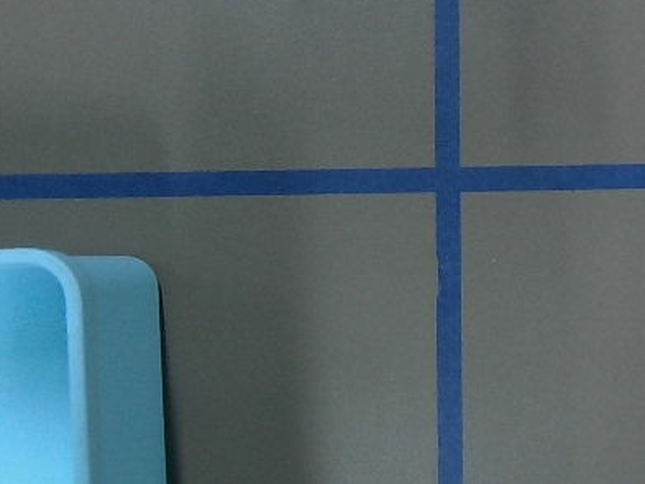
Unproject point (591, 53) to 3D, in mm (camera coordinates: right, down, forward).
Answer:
(109, -77, 298)

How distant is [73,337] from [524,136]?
18.8 centimetres

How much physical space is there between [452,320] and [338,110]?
3.84 inches

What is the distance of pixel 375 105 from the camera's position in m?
0.306

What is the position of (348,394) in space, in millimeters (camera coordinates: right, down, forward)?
(11, 63, 314)

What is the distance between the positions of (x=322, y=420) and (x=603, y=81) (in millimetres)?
180

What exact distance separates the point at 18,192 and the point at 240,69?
0.342 ft

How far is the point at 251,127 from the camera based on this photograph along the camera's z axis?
31.0 cm

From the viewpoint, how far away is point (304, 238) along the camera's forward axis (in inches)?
12.27

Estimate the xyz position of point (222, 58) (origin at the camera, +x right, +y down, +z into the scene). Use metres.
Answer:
(-0.041, -0.075, 0.310)

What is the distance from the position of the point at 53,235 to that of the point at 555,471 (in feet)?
0.748

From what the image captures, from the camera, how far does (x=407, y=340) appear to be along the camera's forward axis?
0.311 meters

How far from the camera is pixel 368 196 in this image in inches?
12.15

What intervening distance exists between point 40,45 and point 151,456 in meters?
0.171

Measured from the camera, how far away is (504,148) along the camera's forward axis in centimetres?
30.3

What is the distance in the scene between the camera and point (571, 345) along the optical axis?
0.306 meters

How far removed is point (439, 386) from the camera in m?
0.311

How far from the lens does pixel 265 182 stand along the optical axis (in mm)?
311
